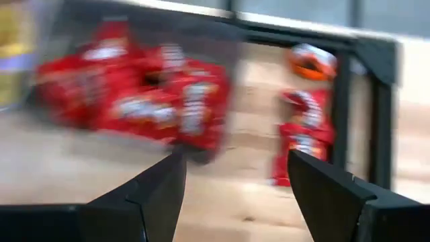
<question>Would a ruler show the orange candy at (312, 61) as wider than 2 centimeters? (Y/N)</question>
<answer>Y</answer>
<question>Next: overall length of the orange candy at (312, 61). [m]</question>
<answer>about 0.063 meters</answer>
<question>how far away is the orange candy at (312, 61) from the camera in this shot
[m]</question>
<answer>about 0.276 meters</answer>
